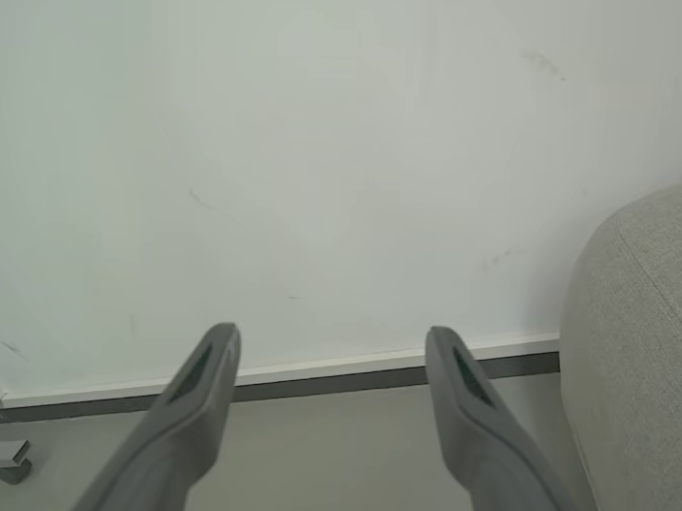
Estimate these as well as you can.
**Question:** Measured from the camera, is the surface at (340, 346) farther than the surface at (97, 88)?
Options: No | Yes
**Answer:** Yes

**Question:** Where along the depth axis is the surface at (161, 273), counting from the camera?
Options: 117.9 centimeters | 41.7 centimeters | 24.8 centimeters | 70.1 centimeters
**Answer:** 70.1 centimeters

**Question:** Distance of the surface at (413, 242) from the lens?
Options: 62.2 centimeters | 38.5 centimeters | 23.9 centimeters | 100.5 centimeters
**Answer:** 62.2 centimeters

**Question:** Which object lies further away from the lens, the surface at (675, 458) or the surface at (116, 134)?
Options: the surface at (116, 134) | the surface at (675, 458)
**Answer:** the surface at (116, 134)

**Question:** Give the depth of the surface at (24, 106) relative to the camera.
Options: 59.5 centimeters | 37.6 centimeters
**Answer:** 59.5 centimeters

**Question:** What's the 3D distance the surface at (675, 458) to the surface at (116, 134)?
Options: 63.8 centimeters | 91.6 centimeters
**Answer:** 63.8 centimeters

